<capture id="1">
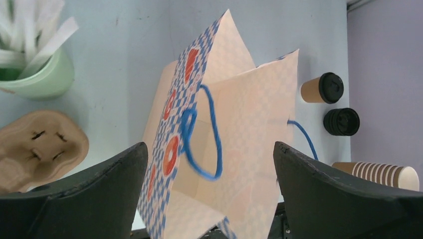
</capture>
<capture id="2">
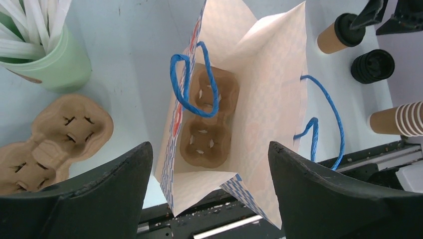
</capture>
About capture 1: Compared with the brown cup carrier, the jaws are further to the right in the image.
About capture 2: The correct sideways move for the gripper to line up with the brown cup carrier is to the left.
